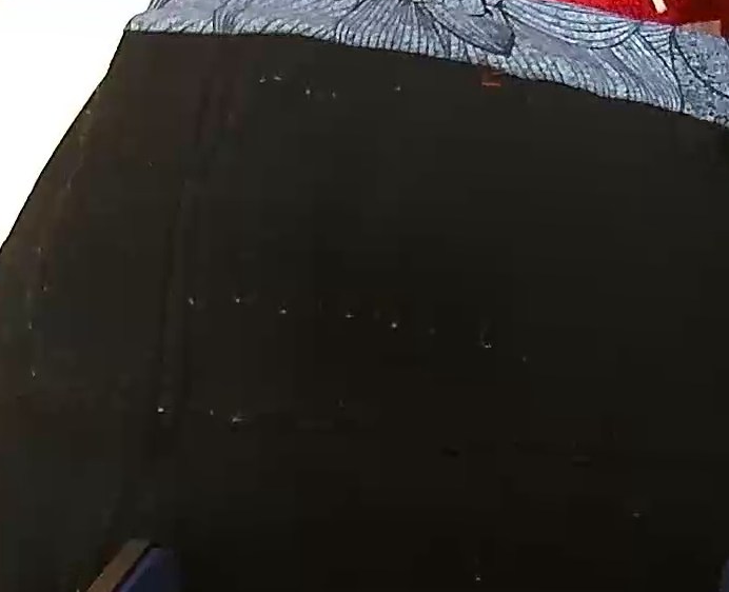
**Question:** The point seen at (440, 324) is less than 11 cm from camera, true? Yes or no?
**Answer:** no

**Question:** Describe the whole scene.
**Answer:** A large, nearly black expanse with scattered small bright specks fills most of the view. Along the top is a grey-blue material with dark curving lines, with a bit of red at the top right and a bright white area at the left. Parts of the gripper poke in at the bottom edge.

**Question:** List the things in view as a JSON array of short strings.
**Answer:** ["large dark expanse with small bright specks", "grey-blue material with dark line pattern", "red area", "bright white area", "gripper parts"]

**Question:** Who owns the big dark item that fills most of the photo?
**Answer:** The photo can't show who owns it.

